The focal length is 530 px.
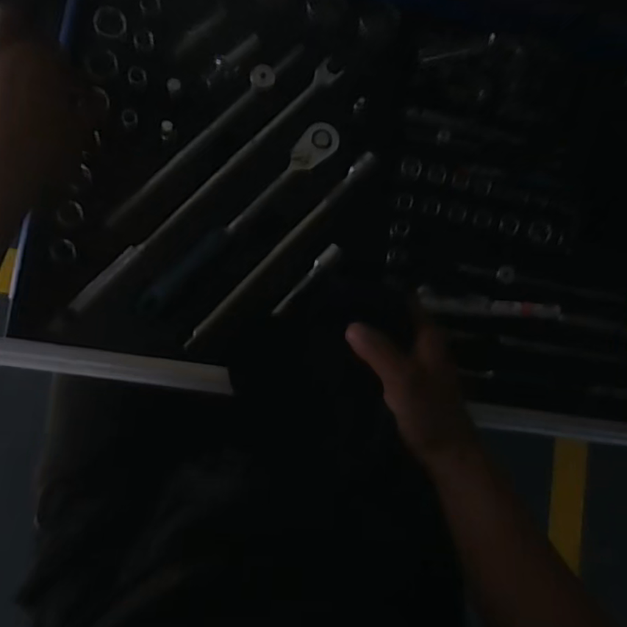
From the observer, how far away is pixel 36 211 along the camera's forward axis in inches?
17.41

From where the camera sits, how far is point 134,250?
46.9 centimetres

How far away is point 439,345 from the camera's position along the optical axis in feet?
1.282

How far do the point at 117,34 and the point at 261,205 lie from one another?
0.184 meters

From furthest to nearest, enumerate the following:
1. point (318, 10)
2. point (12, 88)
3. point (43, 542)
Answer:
point (318, 10)
point (43, 542)
point (12, 88)

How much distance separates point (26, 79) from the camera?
0.380 metres

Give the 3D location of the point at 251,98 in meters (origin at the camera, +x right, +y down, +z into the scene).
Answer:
(-0.055, -0.197, 0.503)

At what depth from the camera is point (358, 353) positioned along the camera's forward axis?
0.385 metres

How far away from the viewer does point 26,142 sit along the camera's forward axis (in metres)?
0.385

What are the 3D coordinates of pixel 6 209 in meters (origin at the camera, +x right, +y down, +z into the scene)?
(-0.205, -0.069, 0.374)

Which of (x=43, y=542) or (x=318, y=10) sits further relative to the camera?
(x=318, y=10)

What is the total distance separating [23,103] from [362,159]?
0.904 feet

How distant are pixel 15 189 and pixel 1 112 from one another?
1.90 inches

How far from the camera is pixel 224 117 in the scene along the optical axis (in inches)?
19.59

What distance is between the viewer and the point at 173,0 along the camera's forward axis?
1.630ft

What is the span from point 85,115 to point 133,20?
0.100 meters

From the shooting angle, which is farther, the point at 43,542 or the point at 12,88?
the point at 43,542

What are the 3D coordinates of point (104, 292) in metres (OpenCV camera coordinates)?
(-0.174, -0.017, 0.459)

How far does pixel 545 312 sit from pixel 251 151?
1.049 ft

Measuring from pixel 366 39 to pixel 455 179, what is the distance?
0.519 ft

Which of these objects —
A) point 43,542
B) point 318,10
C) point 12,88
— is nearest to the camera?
point 12,88

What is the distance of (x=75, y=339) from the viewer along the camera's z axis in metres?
0.448
